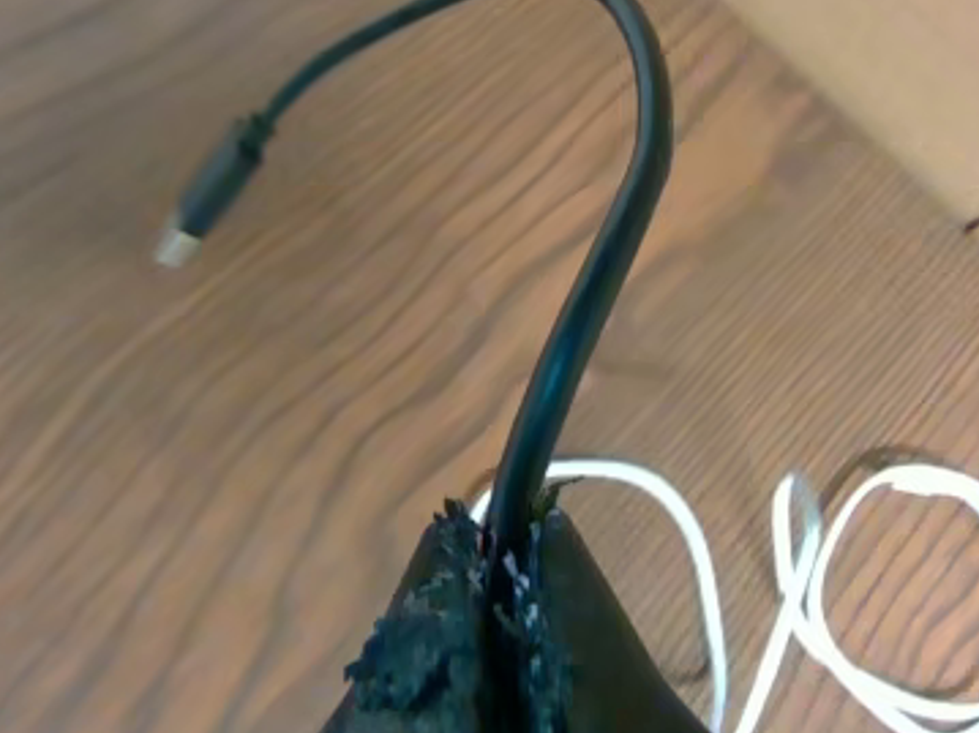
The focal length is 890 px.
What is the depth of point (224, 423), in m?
0.306
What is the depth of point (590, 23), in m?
0.402
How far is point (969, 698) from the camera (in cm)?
31.6
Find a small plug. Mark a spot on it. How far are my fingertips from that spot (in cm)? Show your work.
Where the fingertips would meet: pixel (475, 604), depth ≈ 9.5 cm
Small plug: pixel (233, 162), depth ≈ 34.4 cm
Ahead = object depth - fingertip depth = 34.4 - 9.5 = 24.9 cm
Right of the fingertips ≈ -9.5 cm
Down from the fingertips ≈ -8.1 cm
Straight-line distance = sqrt(ahead^2 + right^2 + down^2) = sqrt(24.9^2 + (-9.5)^2 + (-8.1)^2) = 27.9 cm
